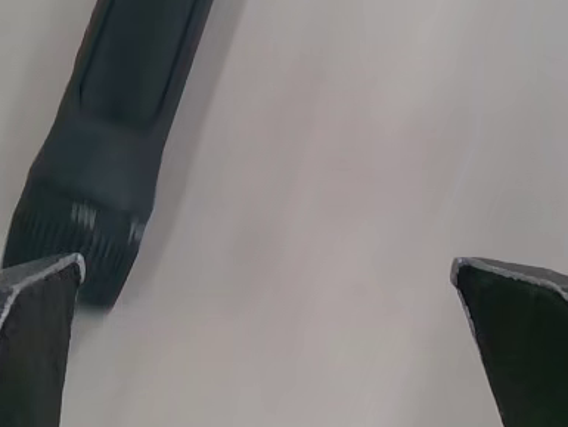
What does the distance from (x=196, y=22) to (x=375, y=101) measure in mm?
67

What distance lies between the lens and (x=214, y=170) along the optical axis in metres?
0.198

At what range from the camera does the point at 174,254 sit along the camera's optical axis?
0.194 metres

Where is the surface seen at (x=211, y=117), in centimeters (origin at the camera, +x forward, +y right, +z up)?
(20.0, -2.5, 3.3)

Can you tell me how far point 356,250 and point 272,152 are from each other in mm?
44

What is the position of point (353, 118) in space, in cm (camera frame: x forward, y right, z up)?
(20.4, 2.4, 3.3)

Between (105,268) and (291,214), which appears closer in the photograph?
(105,268)

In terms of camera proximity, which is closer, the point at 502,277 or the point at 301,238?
the point at 502,277

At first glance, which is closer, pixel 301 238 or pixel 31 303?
pixel 31 303

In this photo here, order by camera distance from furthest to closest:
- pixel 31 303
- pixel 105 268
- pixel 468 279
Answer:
pixel 105 268
pixel 468 279
pixel 31 303

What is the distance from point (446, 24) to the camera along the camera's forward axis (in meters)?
0.208

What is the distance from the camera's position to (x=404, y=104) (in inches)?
8.08

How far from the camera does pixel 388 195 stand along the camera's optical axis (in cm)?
20.2

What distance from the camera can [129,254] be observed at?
0.167m

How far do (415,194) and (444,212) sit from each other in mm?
11

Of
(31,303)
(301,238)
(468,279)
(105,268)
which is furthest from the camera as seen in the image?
(301,238)

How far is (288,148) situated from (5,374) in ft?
0.479

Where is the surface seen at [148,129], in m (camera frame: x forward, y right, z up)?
(0.172, -0.041, 0.025)

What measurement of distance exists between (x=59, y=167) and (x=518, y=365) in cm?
12.9

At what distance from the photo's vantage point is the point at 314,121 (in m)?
0.202

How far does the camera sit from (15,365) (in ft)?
0.223

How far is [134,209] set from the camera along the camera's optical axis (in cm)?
16.7
